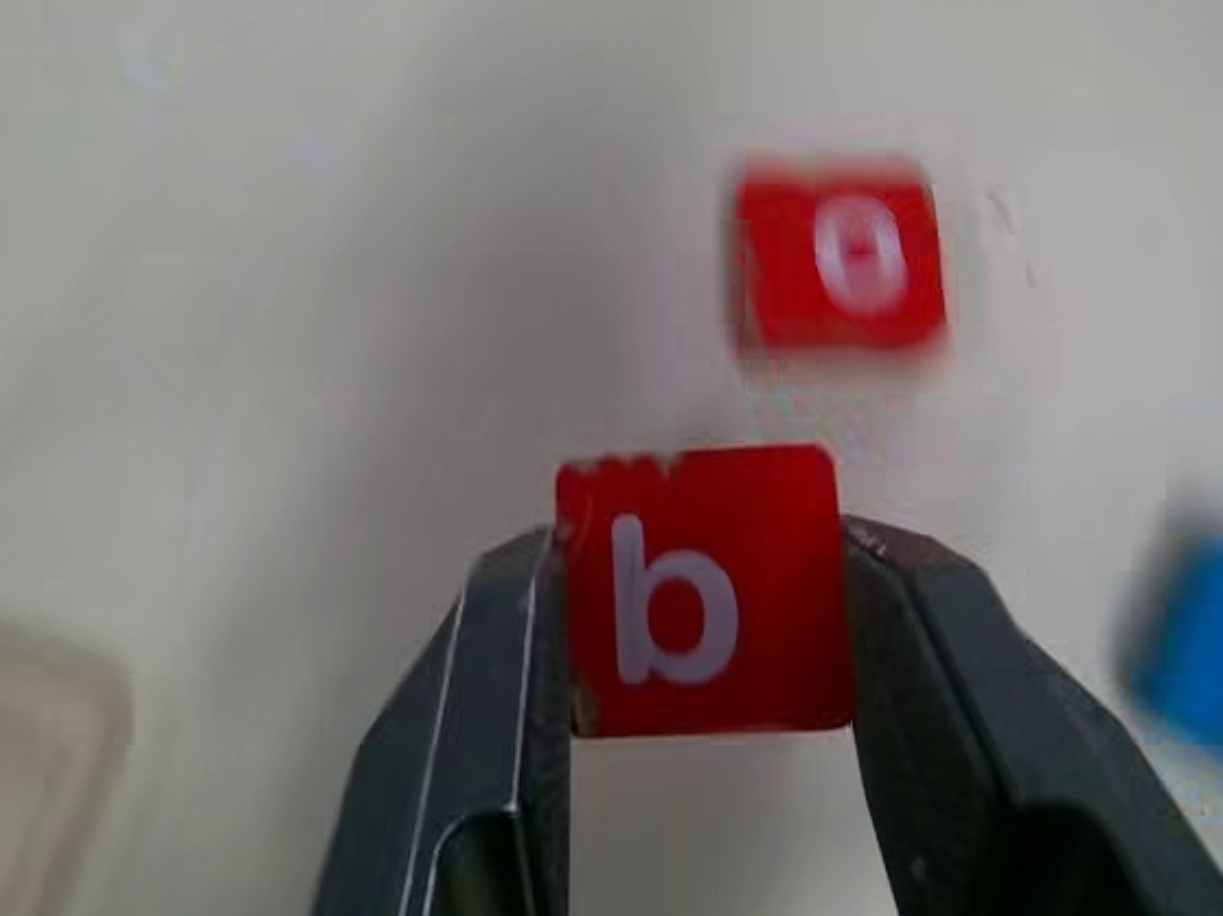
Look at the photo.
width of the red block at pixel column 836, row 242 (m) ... 0.029
